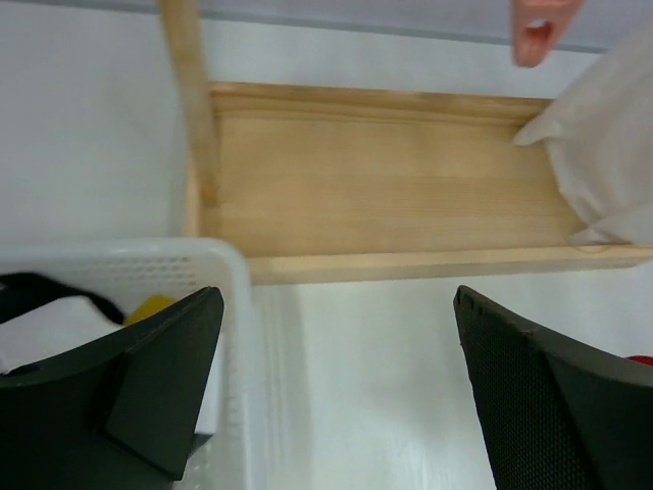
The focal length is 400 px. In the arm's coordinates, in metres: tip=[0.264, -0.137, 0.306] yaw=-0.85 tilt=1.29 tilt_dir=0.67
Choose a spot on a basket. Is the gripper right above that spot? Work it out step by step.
Basket: pixel (128, 271)
Where the gripper would land: (283, 375)
Offset right in the picture ~ -0.144 m
Offset up in the picture ~ 0.075 m
Picture right, in the arm's axes = (cos(yaw), sin(yaw)) = (cos(-0.85), sin(-0.85)) = (0.660, -0.751)
Picture up, in the arm's axes = (-sin(yaw), cos(yaw)) = (0.751, 0.660)
Move = offset right * picture right + offset up * picture up = -0.144 * (0.660, -0.751) + 0.075 * (0.751, 0.660) = (-0.039, 0.158) m
Target = tip + move = (0.264, -0.137) + (-0.039, 0.158) = (0.225, 0.021) m
Distance to move = sqrt((-0.039)**2 + 0.158**2) = 0.163 m
Lined up (within 0.02 m)? 0.163 >= 0.02, so no
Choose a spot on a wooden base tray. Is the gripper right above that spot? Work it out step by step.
Wooden base tray: pixel (348, 184)
Where the gripper would land: (283, 375)
Offset right in the picture ~ 0.068 m
Offset up in the picture ~ 0.230 m
Picture right, in the arm's axes = (cos(yaw), sin(yaw)) = (cos(-0.85), sin(-0.85)) = (0.660, -0.751)
Picture up, in the arm's axes = (-sin(yaw), cos(yaw)) = (0.751, 0.660)
Move = offset right * picture right + offset up * picture up = 0.068 * (0.660, -0.751) + 0.230 * (0.751, 0.660) = (0.218, 0.101) m
Target = tip + move = (0.264, -0.137) + (0.218, 0.101) = (0.482, -0.036) m
Distance to move = sqrt(0.218**2 + 0.101**2) = 0.240 m
Lined up (within 0.02 m)? 0.240 >= 0.02, so no
